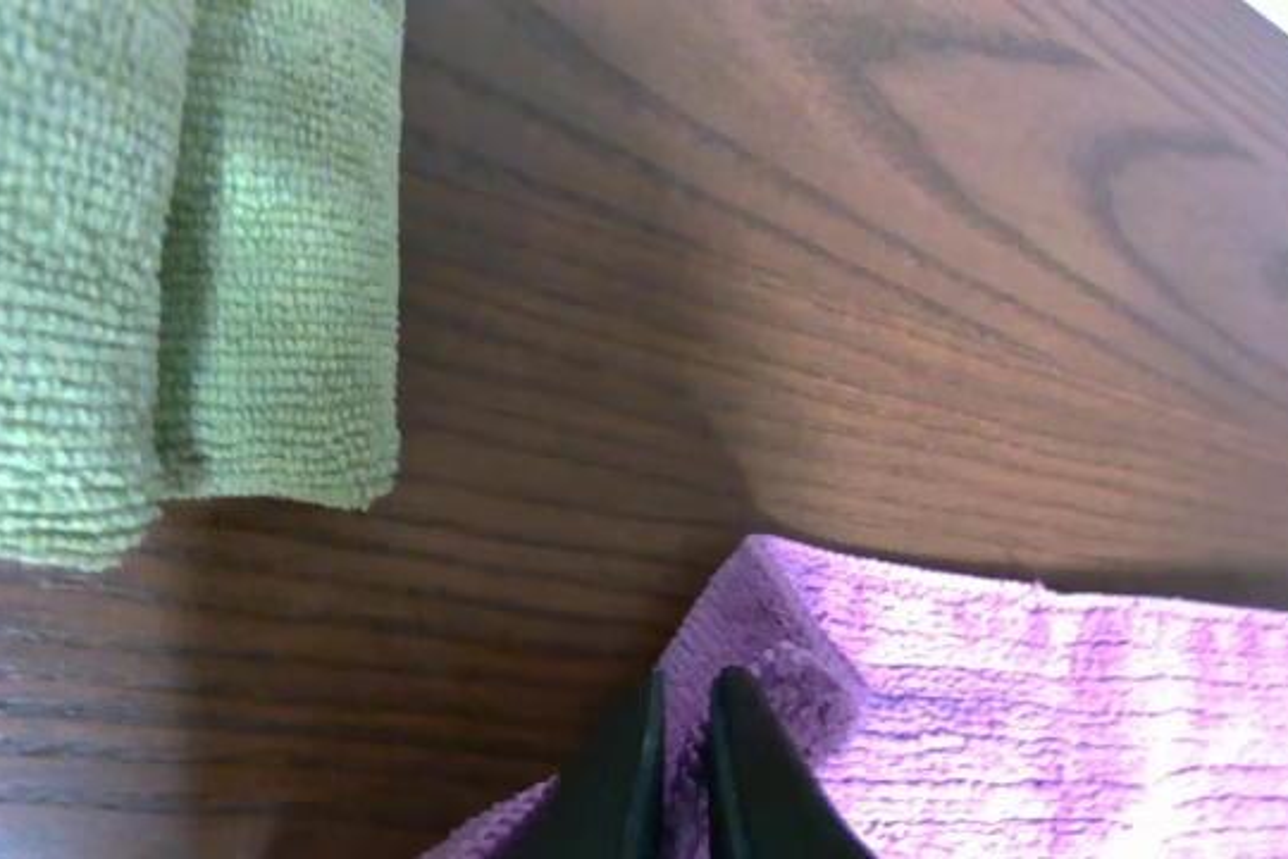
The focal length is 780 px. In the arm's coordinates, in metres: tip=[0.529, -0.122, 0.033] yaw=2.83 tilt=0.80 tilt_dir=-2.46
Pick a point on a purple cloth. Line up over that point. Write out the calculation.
Purple cloth: at (1022, 719)
Spot straight below the gripper: (558, 671)
Offset right in the image ~ 0.102 m
Offset up in the image ~ -0.014 m
Image right, in the arm's axes = (cos(yaw), sin(yaw)) = (cos(2.83), sin(2.83)) = (-0.952, 0.307)
Image up, in the arm's axes = (-sin(yaw), cos(yaw)) = (-0.307, -0.952)
Move = offset right * image right + offset up * image up = 0.102 * (-0.952, 0.307) + (-0.014) * (-0.307, -0.952) = (-0.093, 0.045) m
Goal = tip + move = (0.529, -0.122) + (-0.093, 0.045) = (0.436, -0.077) m
Length of the move = sqrt((-0.093)**2 + 0.045**2) = 0.103 m
Lined up already (within 0.02 m)? 0.103 >= 0.02, so no
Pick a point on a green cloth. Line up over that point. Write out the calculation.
Green cloth: at (158, 134)
Spot straight below the gripper: (558, 671)
Offset right in the image ~ -0.059 m
Offset up in the image ~ 0.056 m
Image right, in the arm's axes = (cos(yaw), sin(yaw)) = (cos(2.83), sin(2.83)) = (-0.952, 0.307)
Image up, in the arm's axes = (-sin(yaw), cos(yaw)) = (-0.307, -0.952)
Move = offset right * image right + offset up * image up = -0.059 * (-0.952, 0.307) + 0.056 * (-0.307, -0.952) = (0.039, -0.071) m
Goal = tip + move = (0.529, -0.122) + (0.039, -0.071) = (0.568, -0.193) m
Length of the move = sqrt(0.039**2 + (-0.071)**2) = 0.081 m
Lined up already (within 0.02 m)? 0.081 >= 0.02, so no
